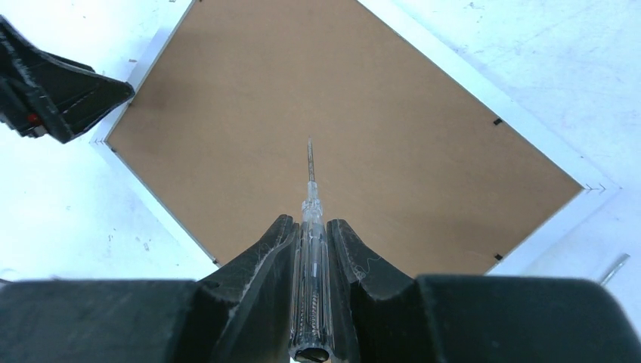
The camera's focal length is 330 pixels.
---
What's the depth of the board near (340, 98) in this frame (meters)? 0.328 m.
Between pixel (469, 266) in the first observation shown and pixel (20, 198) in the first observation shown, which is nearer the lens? Pixel (469, 266) in the first observation shown.
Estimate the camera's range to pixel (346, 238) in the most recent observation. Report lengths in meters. 0.110 m.
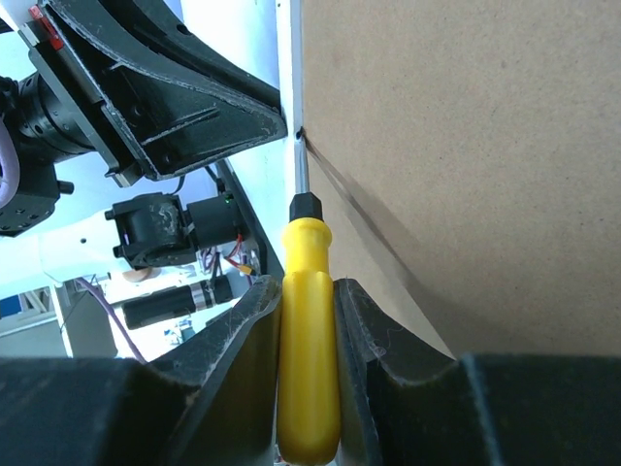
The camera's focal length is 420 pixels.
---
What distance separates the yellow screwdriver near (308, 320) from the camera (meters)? 0.119 m.
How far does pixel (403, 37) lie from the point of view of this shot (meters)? 0.117 m.
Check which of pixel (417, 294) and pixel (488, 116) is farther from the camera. Pixel (417, 294).
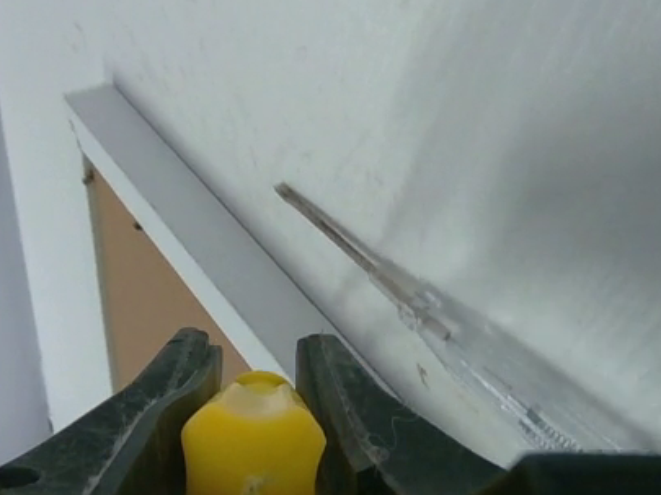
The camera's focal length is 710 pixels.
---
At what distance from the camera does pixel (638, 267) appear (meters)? 0.138 m.
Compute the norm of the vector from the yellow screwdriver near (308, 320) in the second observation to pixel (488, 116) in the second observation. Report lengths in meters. 0.070 m.
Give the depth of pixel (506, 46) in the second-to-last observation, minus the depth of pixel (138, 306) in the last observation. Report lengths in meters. -0.273 m.
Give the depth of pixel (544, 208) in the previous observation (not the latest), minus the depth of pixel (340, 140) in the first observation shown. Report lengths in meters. -0.243 m.
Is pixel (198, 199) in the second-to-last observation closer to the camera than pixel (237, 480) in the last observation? No.
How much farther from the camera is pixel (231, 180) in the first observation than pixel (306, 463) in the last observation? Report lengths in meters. 0.268 m.
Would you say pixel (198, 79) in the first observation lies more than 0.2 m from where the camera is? Yes.
